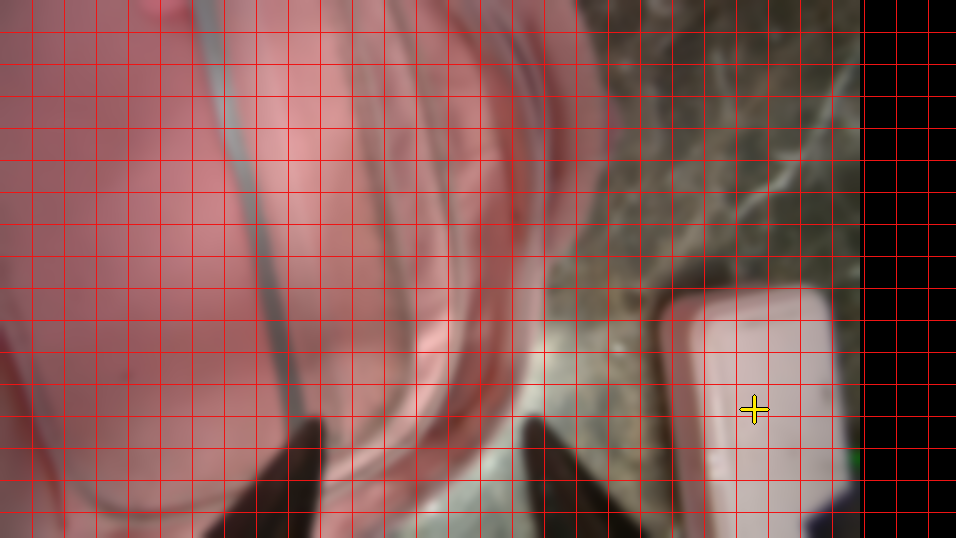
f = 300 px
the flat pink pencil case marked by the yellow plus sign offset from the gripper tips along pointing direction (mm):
55
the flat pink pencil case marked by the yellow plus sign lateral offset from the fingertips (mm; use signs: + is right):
193
